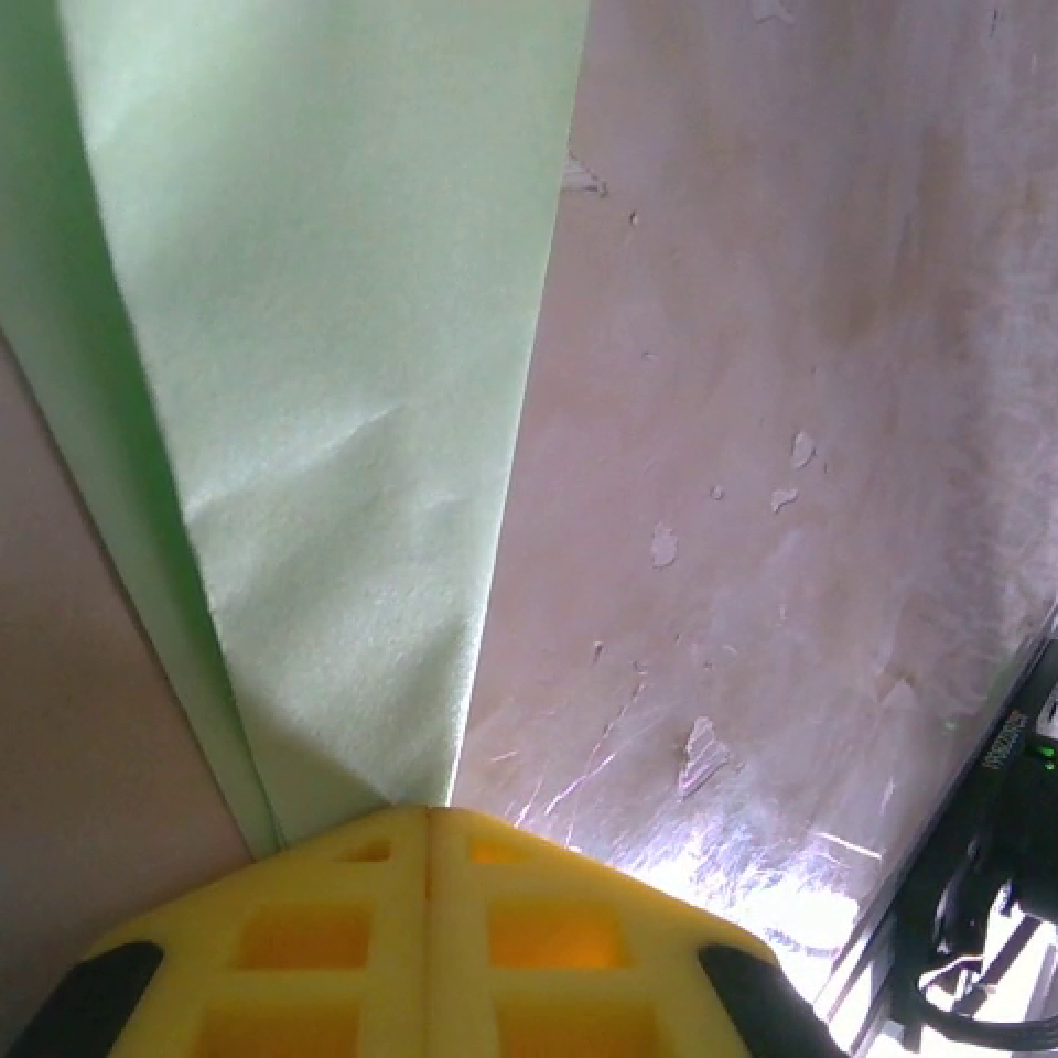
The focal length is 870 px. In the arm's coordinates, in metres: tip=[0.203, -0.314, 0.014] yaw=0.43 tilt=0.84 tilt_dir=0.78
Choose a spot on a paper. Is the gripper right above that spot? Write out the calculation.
Paper: at (325, 444)
Where the gripper would land: (407, 842)
Gap right in the image ≈ -0.012 m
Gap up in the image ≈ 0.045 m
Image right, in the arm's axes = (cos(yaw), sin(yaw)) = (cos(0.43), sin(0.43)) = (0.909, 0.417)
Image up, in the arm's axes = (-sin(yaw), cos(yaw)) = (-0.417, 0.909)
Move = gap right × image right + gap up × image up = -0.012 × (0.909, 0.417) + 0.045 × (-0.417, 0.909) = (-0.030, 0.036) m
Target = tip + move = (0.203, -0.314) + (-0.030, 0.036) = (0.173, -0.278) m
Length of the move = √((-0.030)² + 0.036²) = 0.047 m
Lined up (within 0.02 m)? 0.047 ≥ 0.02, so no
